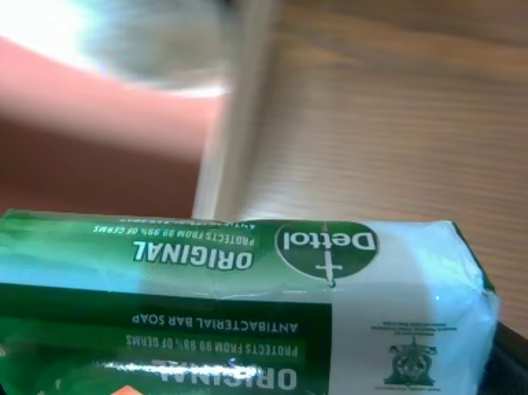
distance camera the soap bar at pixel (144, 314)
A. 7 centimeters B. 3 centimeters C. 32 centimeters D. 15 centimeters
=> A.
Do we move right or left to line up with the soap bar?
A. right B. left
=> B.
